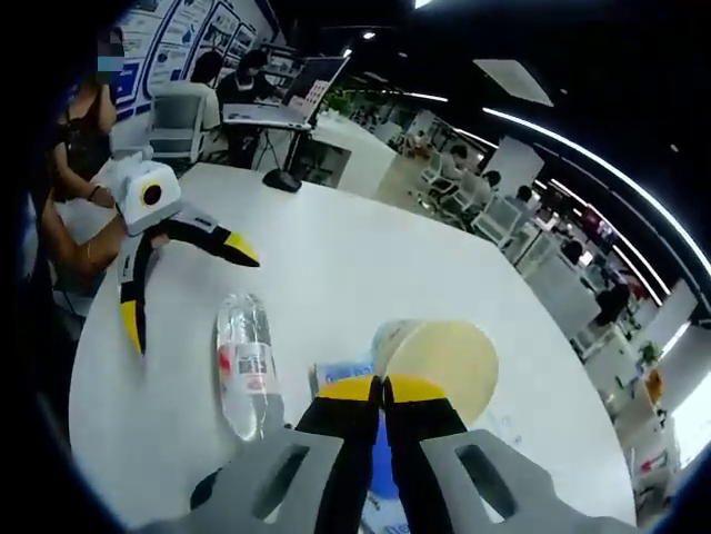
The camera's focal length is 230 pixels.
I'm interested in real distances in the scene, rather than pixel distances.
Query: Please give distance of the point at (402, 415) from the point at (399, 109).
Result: 5.980 metres.
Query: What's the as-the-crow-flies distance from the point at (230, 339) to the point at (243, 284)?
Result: 0.133 metres.
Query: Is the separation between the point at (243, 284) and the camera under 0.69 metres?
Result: Yes.
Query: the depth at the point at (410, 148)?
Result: 4.399 metres.
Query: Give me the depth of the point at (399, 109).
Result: 4.623 metres.
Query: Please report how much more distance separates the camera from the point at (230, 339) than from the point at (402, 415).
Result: 0.091 metres.
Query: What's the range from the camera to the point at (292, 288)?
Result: 0.319 metres.
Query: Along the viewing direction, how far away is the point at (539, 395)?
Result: 0.359 metres.
